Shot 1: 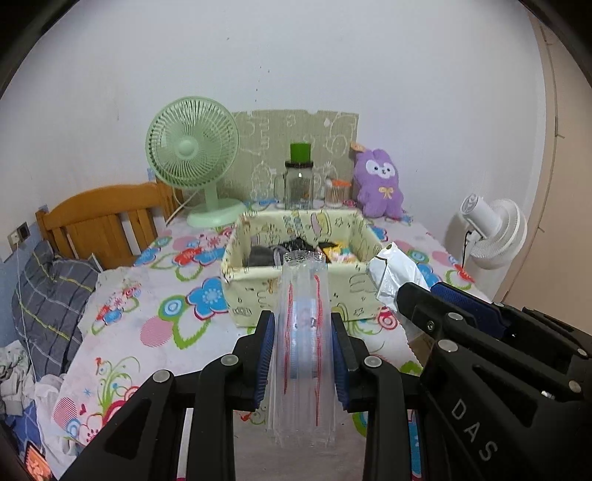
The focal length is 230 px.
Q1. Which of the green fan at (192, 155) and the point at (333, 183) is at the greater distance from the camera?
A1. the point at (333, 183)

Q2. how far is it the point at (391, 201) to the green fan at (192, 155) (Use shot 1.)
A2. about 0.504 metres

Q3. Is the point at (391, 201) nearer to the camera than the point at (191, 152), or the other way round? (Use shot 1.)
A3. the point at (191, 152)

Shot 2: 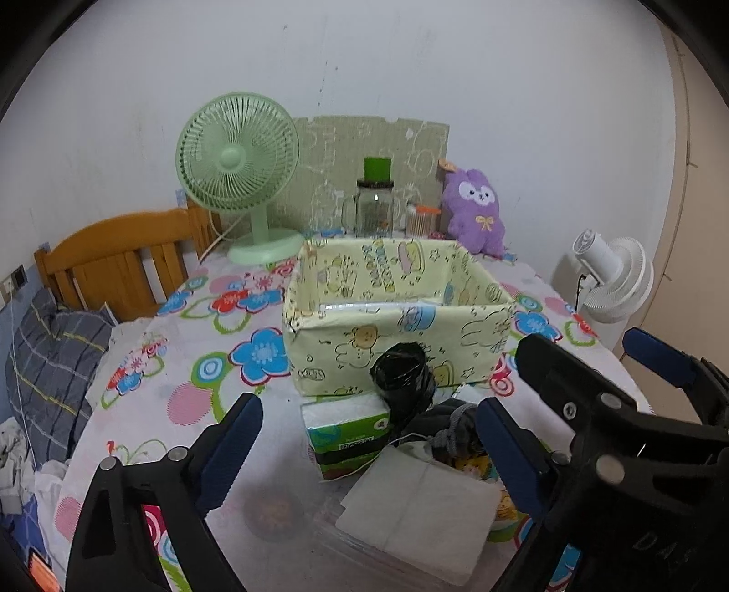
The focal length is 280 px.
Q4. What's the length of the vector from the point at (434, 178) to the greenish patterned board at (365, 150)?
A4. about 0.181 metres

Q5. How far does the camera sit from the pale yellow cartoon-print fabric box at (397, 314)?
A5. about 0.203 metres

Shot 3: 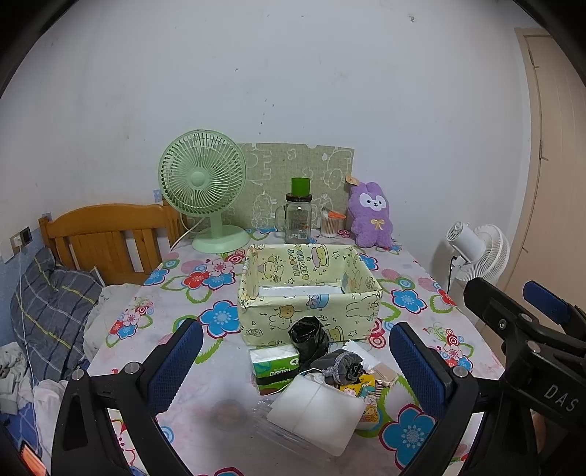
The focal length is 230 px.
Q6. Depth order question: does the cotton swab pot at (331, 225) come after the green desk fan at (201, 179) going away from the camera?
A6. yes

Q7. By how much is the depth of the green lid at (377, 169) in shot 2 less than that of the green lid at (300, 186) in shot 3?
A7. 0.107 metres

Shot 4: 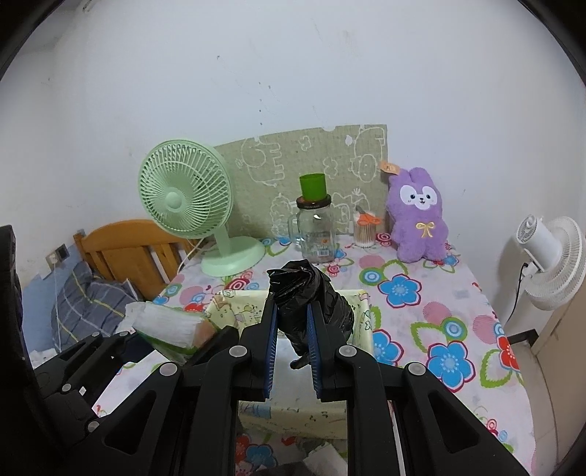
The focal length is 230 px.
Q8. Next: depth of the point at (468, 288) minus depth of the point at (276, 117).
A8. about -0.152 metres

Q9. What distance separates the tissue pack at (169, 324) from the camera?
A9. about 0.109 metres

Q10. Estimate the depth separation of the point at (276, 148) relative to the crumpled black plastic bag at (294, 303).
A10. about 0.410 metres

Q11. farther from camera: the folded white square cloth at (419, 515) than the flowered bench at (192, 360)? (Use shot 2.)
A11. no

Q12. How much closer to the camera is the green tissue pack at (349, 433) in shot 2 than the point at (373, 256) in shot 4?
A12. 0.314 metres

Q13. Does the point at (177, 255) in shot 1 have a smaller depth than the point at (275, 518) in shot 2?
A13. no

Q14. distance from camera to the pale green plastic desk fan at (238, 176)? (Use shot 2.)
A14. about 0.366 metres

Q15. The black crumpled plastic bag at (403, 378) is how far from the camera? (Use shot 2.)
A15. about 0.164 metres

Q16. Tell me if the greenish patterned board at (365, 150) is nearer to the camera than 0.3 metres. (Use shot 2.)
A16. no

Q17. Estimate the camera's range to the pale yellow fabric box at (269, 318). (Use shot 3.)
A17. about 0.284 metres

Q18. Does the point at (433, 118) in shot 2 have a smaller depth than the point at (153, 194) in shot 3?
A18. yes

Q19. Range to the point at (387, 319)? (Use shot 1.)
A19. about 0.295 metres

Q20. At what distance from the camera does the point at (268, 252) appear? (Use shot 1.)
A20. about 0.316 metres

